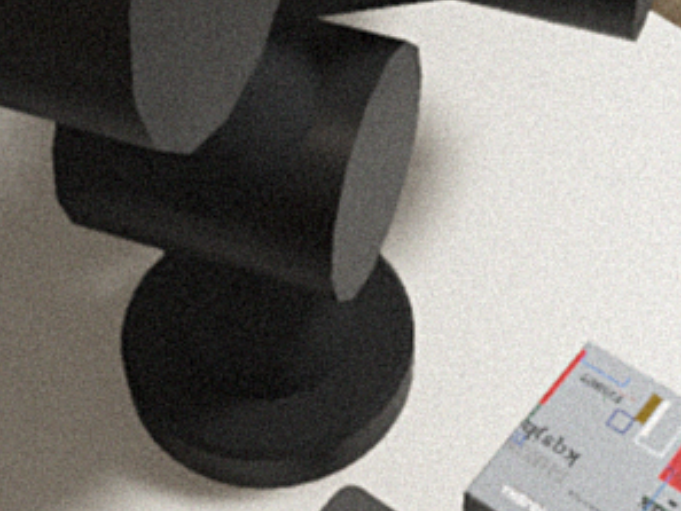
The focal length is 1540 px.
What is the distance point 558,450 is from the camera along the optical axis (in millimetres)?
529

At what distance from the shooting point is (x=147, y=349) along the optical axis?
74.1cm

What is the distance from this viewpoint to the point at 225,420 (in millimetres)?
717

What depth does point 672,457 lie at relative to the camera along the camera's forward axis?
1.725ft

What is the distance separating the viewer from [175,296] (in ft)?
2.282

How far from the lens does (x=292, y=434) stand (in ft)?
2.334

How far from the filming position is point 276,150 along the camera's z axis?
54.5 cm

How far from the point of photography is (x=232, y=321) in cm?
67.1
